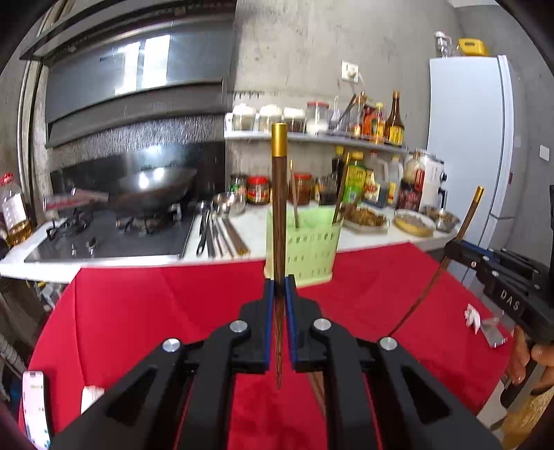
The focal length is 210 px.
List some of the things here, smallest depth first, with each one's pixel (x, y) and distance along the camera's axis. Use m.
light green plastic basket: [311, 248]; 0.394 m
black wok: [150, 192]; 0.465 m
metal bowl: [445, 221]; 0.697 m
red-lidded glass jar: [317, 116]; 0.698 m
metal bowl: [231, 204]; 0.725 m
red-lidded glass jar: [258, 190]; 0.809 m
red-lidded glass jar: [303, 181]; 0.822 m
yellow-green bottle: [355, 181]; 0.883 m

